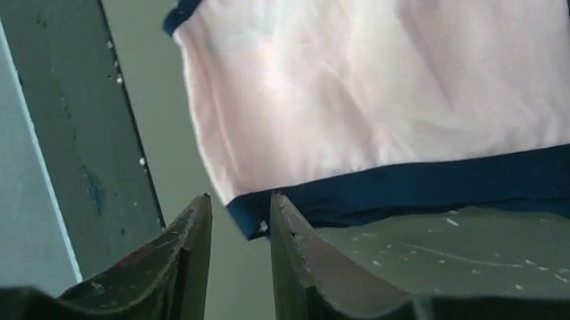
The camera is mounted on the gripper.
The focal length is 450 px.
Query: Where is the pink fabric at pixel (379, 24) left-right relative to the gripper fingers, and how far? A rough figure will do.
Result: Right 2 inches
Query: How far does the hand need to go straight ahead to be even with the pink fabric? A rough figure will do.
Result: 2 inches
